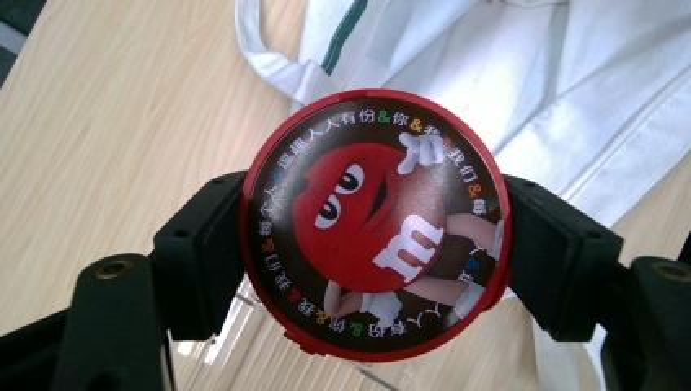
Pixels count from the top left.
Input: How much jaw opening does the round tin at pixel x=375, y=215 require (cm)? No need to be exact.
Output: Around 6 centimeters.
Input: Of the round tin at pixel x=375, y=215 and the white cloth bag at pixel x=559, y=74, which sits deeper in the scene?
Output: The white cloth bag.
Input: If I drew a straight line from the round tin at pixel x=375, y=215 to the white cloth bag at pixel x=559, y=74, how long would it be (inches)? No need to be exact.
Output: Around 10 inches.
